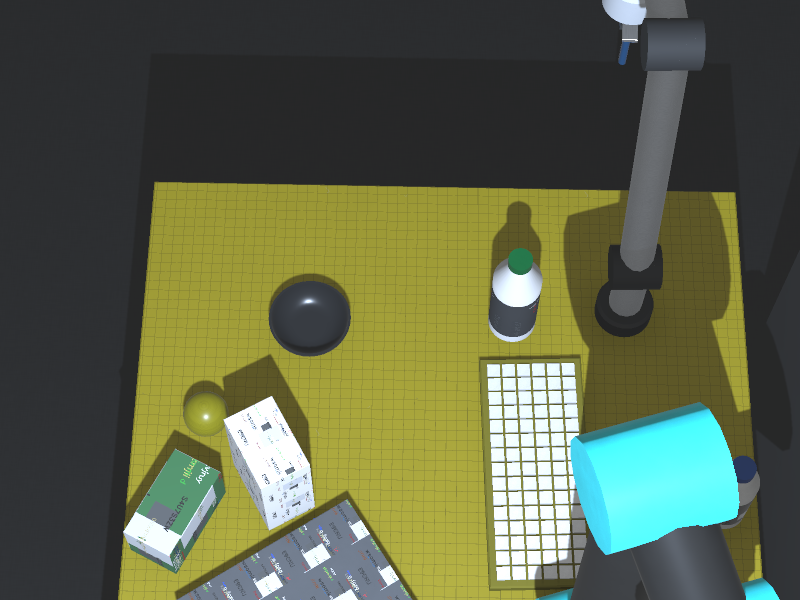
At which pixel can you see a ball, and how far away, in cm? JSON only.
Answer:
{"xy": [205, 413], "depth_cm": 219.7}

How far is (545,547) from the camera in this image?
7.103 ft

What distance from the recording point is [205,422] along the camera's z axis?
219.8cm

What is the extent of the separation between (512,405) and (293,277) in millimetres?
338

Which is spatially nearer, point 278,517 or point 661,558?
point 661,558

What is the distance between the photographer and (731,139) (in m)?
3.317

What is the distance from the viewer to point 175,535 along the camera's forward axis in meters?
2.110

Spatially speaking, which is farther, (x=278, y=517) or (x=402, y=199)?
(x=402, y=199)

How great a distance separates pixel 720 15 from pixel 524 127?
0.460m

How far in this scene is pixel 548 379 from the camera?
7.412ft

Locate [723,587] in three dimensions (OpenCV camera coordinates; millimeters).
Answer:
(290, 258, 1595)

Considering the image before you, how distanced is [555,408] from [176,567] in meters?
0.510

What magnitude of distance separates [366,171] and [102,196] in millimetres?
486

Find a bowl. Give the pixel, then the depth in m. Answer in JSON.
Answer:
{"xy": [309, 318], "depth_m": 2.308}

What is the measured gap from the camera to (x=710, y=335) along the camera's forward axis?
7.562ft

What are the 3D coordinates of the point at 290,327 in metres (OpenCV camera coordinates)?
(-0.142, 0.036, 2.303)

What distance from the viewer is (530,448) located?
2219mm

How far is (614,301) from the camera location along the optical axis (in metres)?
2.259

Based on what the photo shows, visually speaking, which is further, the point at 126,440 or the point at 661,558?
the point at 126,440
